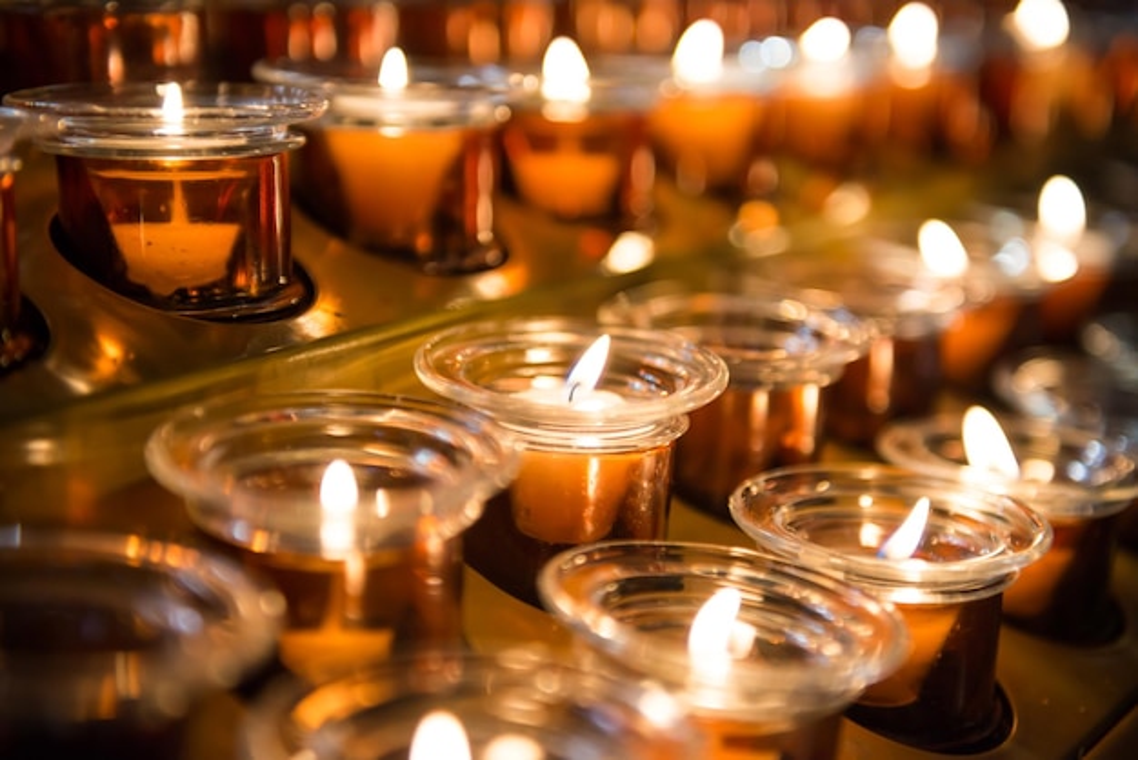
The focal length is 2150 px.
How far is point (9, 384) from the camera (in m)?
0.477
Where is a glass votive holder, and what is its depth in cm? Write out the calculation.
Pixel: (339, 511)
Edges: (153, 435), (459, 559)
Span in the image = √((459 − 153)² + (559 − 435)²) = 330 px
Actual span ≈ 7.0 cm
Depth = focal length × actual span ÷ span in the image = 2150 × 7.0 ÷ 330 = 45.6 cm
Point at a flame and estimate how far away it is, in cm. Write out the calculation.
Pixel: (337, 508)
Edges: (335, 553), (340, 460)
Span in the image = √((340 − 335)² + (553 − 460)²) = 93 px
Actual span ≈ 1.9 cm
Depth = focal length × actual span ÷ span in the image = 2150 × 1.9 ÷ 93 = 43.9 cm
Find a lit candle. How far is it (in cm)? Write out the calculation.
Pixel: (580, 144)
Edges: (546, 51), (611, 220)
Span in the image = √((611 − 546)² + (220 − 51)²) = 181 px
Actual span ≈ 5.4 cm
Depth = focal length × actual span ÷ span in the image = 2150 × 5.4 ÷ 181 = 64.1 cm
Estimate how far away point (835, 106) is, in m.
0.768
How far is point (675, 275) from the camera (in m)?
0.662
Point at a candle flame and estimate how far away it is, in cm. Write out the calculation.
Pixel: (988, 444)
Edges: (968, 410), (1008, 477)
Span in the image = √((1008 − 968)² + (477 − 410)²) = 78 px
Actual span ≈ 2.1 cm
Depth = focal length × actual span ÷ span in the image = 2150 × 2.1 ÷ 78 = 57.9 cm
